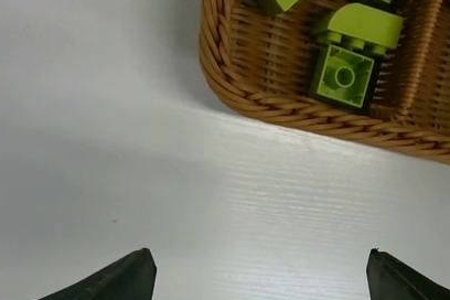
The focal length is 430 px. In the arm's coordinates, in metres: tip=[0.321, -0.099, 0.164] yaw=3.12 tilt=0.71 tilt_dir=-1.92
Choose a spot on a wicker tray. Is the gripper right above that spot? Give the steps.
Wicker tray: pixel (258, 56)
Where the gripper would land: (206, 187)
Error right in the image ≈ 0.036 m
Error up in the image ≈ 0.086 m
Image right, in the arm's axes = (cos(yaw), sin(yaw)) = (cos(3.12), sin(3.12)) = (-1.000, 0.022)
Image up, in the arm's axes = (-sin(yaw), cos(yaw)) = (-0.022, -1.000)
Move = error right * image right + error up * image up = 0.036 * (-1.000, 0.022) + 0.086 * (-0.022, -1.000) = (-0.038, -0.085) m
New position = tip + move = (0.321, -0.099) + (-0.038, -0.085) = (0.283, -0.184) m
Distance to move = sqrt((-0.038)^2 + (-0.085)^2) = 0.093 m
Lined up (within 0.02 m)? 0.093 >= 0.02, so no
